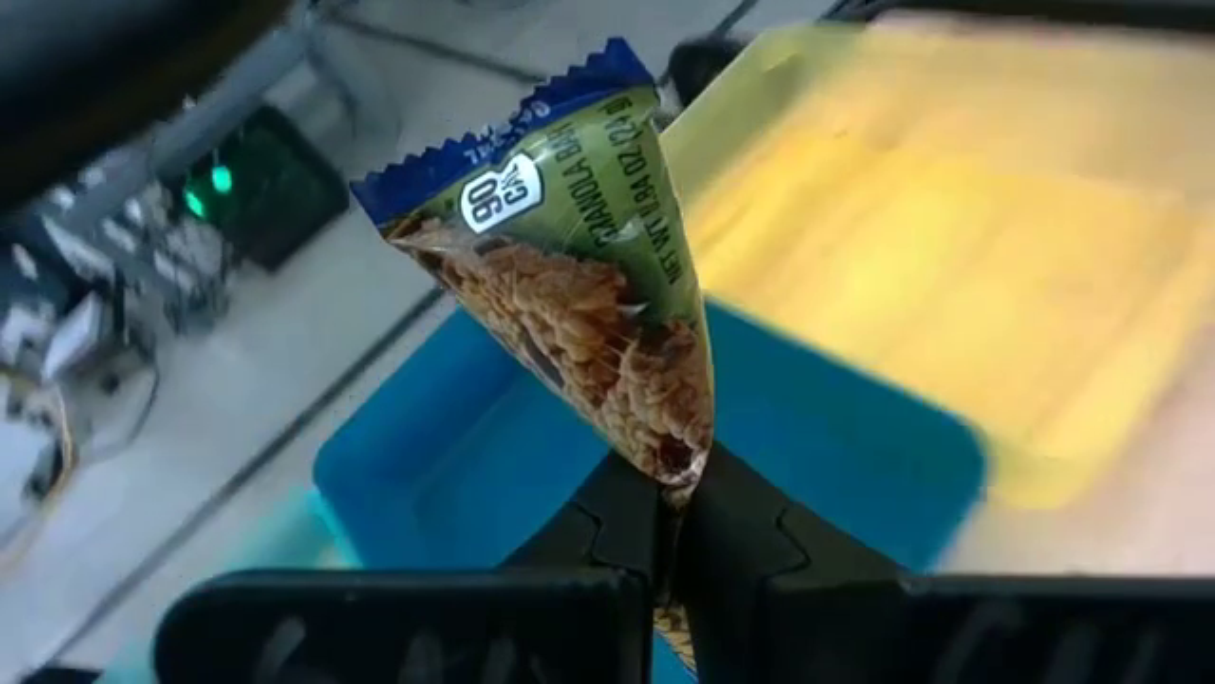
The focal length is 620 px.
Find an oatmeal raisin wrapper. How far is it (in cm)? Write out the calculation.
Location: (528, 209)
Opposite edges: (497, 127), (696, 484)
Size in pixels = sqrt((696 - 497)^2 + (484 - 127)^2) = 409 px
Real size ≈ 5.4 cm
Distance from the camera = focal length * real size / size in pixels = 620 * 5.4 / 409 = 8.2 cm
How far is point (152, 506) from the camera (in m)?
1.849
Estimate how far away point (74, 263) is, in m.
2.430
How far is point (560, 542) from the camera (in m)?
0.065
